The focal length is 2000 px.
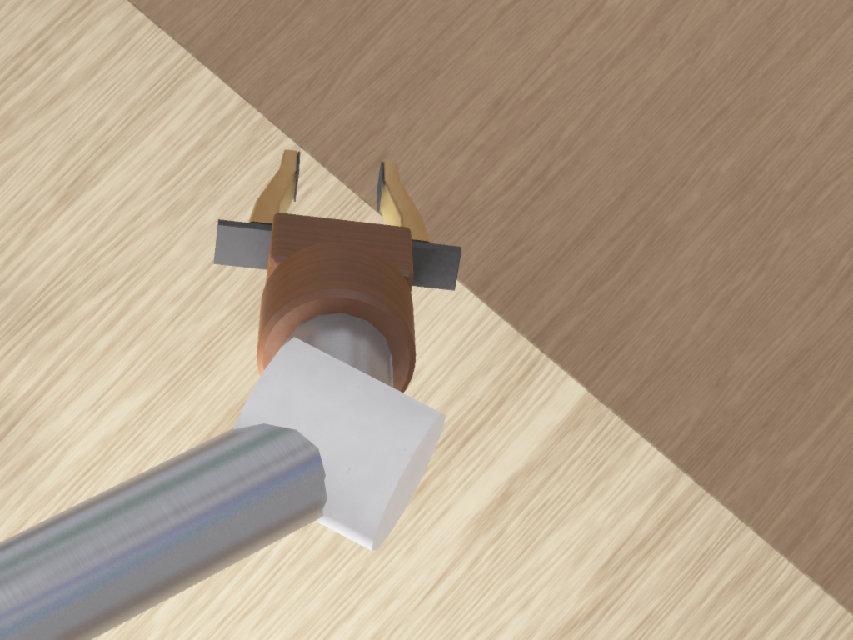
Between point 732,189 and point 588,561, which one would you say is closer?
point 588,561

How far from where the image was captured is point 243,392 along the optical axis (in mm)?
1364

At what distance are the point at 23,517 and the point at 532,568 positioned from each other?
341mm

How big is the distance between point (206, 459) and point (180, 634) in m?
0.51

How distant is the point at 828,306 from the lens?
84.22 inches

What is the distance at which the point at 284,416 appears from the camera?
84.6 centimetres

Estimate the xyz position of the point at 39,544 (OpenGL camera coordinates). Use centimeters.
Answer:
(-15.3, -8.9, -78.9)

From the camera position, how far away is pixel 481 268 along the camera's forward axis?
2.15 meters

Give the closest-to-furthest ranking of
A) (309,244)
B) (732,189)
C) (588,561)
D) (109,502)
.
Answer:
(109,502) → (309,244) → (588,561) → (732,189)

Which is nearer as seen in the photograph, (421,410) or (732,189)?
(421,410)

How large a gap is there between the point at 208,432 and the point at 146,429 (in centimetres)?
4.3

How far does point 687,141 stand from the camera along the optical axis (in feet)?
7.22

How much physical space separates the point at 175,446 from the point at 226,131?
0.764ft

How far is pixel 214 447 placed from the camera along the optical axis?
32.93 inches

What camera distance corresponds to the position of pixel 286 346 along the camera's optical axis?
0.86 meters

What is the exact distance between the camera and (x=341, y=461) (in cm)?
84.2

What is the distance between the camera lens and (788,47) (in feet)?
7.33

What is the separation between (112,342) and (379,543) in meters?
0.54

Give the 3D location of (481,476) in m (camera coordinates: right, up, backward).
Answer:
(0.037, -0.105, -1.344)

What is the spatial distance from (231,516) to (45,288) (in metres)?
0.60

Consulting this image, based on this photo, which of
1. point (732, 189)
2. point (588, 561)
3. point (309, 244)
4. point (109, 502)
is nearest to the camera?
point (109, 502)

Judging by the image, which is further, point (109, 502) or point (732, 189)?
point (732, 189)

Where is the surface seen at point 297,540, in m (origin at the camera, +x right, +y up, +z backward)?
(-0.086, -0.147, -1.331)
